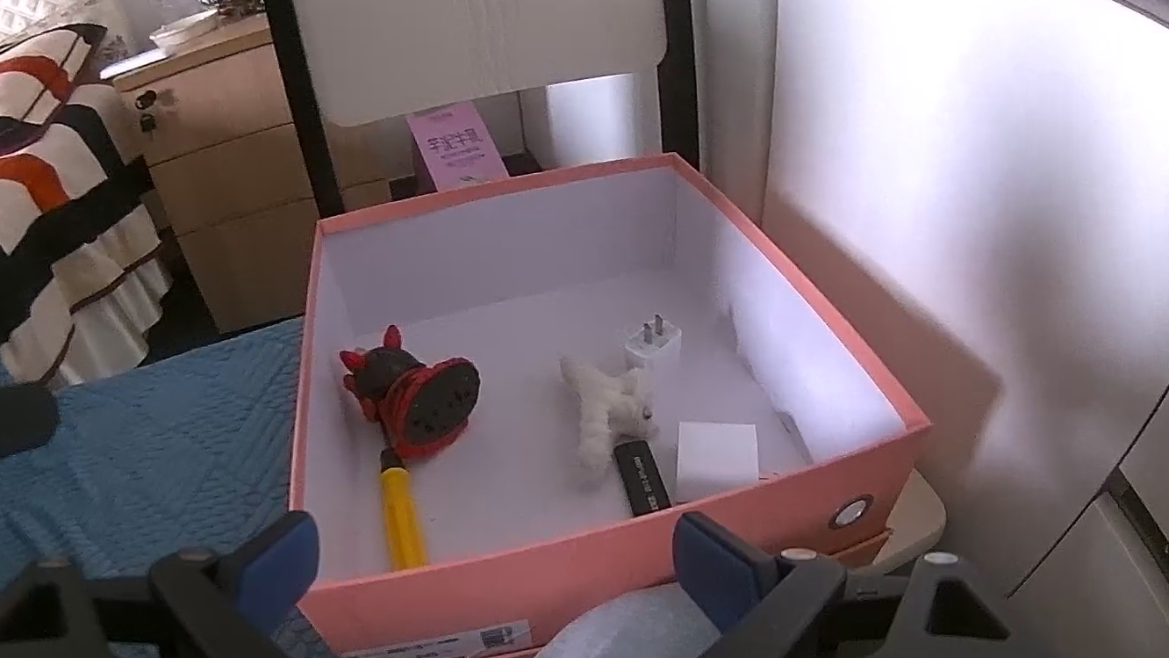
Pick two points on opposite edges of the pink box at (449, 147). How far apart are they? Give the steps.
Physical size ≈ 16.7 cm
Edges: (414, 154), (490, 139)
Size in the image = √((490 - 414)² + (154 - 139)²) = 77 px
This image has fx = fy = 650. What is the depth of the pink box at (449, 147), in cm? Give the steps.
Depth = focal length · physical size / size in the image = 650 · 16.7 / 77 = 141.0 cm
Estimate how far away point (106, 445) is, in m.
0.507
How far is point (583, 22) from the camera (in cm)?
47.8
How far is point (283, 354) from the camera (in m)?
0.556
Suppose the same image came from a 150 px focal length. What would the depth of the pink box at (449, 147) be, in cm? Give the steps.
Depth = focal length · physical size / size in the image = 150 · 16.7 / 77 = 32.5 cm
